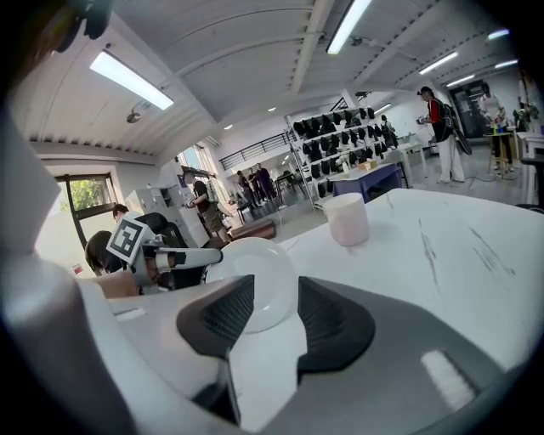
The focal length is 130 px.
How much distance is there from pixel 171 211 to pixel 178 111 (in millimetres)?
1911

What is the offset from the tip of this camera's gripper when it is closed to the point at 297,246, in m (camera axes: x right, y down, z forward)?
(0.066, 0.037, 0.230)

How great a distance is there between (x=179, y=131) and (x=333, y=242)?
342.5cm

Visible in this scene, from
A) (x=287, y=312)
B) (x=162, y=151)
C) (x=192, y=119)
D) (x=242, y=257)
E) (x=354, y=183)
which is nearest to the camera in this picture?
(x=287, y=312)

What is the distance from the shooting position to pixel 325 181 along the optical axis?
223.2cm

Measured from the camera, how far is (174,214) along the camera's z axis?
2243 millimetres

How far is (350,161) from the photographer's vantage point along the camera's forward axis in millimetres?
2191

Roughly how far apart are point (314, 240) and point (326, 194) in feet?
7.177

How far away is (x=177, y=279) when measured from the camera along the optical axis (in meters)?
0.170

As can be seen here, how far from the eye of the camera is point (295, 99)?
7.915ft

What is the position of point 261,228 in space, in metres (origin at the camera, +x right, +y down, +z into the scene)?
(-0.290, 0.323, 2.668)

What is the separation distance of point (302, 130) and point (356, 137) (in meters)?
1.117

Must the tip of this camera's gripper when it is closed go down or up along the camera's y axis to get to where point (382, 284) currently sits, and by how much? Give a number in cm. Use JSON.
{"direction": "down", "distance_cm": 4.7}

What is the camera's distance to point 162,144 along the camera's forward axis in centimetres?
214.3

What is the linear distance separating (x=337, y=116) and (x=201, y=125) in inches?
111.08

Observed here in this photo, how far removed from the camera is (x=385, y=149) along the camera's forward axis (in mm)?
2105

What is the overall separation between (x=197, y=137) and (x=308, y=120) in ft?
7.734

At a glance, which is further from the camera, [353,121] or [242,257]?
[353,121]

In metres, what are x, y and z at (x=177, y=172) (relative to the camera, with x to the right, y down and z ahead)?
(-2.925, -1.242, 3.197)

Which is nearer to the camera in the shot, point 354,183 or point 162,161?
point 354,183

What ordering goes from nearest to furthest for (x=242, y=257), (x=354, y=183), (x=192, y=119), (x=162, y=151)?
(x=242, y=257), (x=354, y=183), (x=192, y=119), (x=162, y=151)

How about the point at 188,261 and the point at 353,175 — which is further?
the point at 353,175

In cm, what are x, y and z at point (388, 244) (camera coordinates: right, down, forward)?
(21.6, 5.8, 19.4)

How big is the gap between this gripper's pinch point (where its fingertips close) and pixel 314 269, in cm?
15.8

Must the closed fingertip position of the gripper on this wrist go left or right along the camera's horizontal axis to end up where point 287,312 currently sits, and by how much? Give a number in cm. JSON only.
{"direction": "right", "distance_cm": 2.5}

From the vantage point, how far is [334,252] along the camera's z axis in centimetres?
25.1

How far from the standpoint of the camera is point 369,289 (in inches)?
5.54
